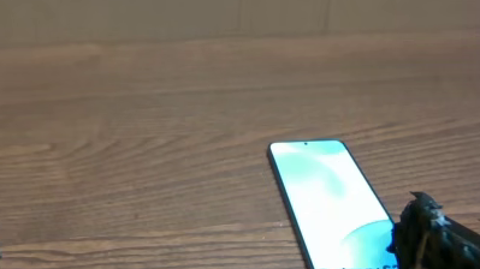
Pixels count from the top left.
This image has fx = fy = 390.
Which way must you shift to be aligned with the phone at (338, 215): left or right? right
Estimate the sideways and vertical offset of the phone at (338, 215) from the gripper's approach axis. Right by 119 mm, down by 148 mm
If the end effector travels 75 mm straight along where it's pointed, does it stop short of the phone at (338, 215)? Yes
